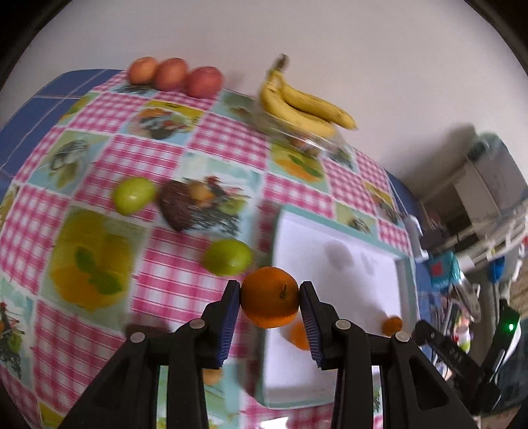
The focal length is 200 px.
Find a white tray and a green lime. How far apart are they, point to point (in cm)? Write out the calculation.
White tray: at (365, 277), depth ≈ 29.6 cm
Green lime: at (228, 256), depth ≈ 18.7 cm
Difference across the image ≈ 20.2 cm
Depth difference = 29.6 - 18.7 = 10.9 cm
Total distance = √(difference across the image² + depth difference²) = √(20.2² + 10.9²) = 23.0 cm
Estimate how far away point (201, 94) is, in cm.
32.1
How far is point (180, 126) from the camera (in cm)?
27.2
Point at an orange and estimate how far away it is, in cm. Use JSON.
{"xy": [268, 292], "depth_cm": 10.4}
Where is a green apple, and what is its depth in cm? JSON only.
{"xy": [132, 194], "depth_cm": 17.1}
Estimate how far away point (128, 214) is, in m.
0.177
